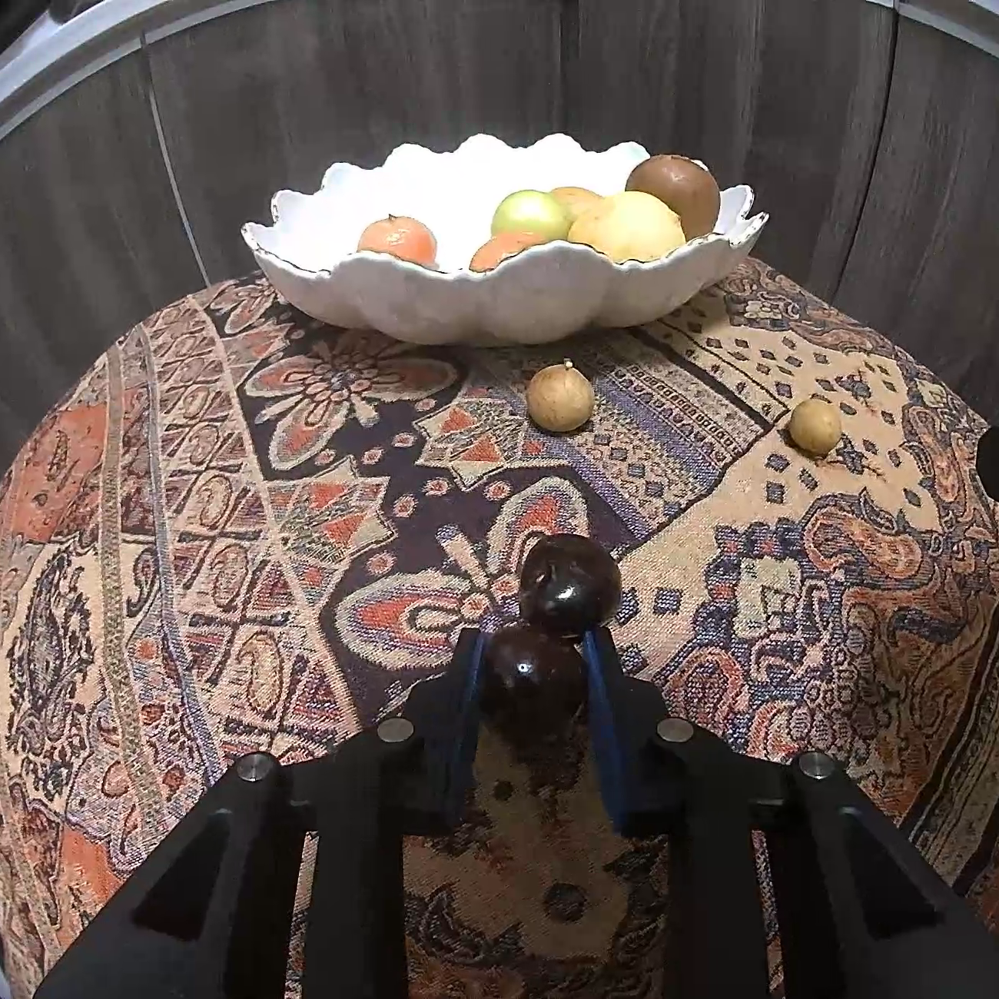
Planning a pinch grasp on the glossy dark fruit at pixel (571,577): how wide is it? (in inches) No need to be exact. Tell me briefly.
I'd say 1 inch.
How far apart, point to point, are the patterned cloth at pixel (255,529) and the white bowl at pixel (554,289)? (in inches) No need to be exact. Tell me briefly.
Best guess: 5 inches.
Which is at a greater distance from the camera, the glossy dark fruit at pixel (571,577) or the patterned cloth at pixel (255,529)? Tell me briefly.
The patterned cloth lies farther out.
